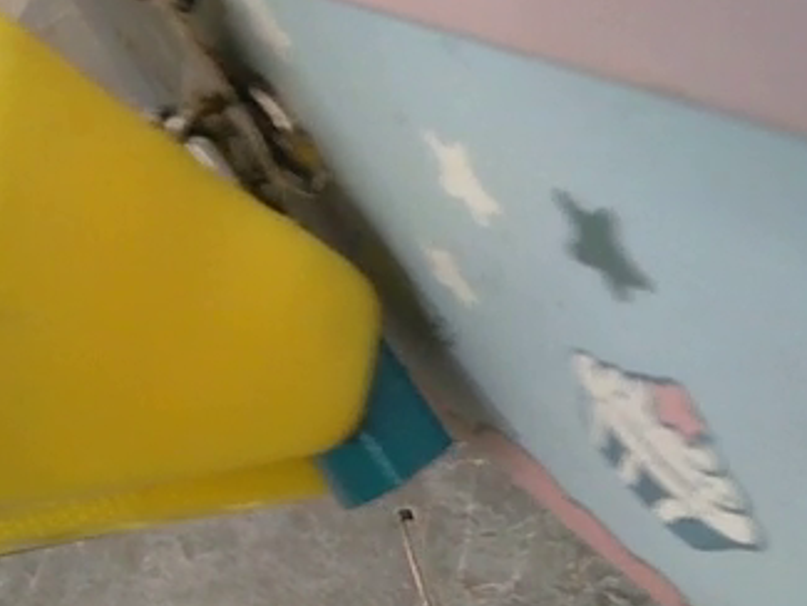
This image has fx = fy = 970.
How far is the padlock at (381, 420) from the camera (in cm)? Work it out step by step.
Real size ~ 1.1 cm
Edges: (322, 466), (419, 393)
Apparent size = sqrt((419 - 322)**2 + (466 - 393)**2) = 121 px
Depth = focal length * real size / apparent size = 970 * 1.1 / 121 = 8.8 cm
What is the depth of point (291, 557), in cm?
20.9
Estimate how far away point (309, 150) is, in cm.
8.0
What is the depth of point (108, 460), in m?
0.065
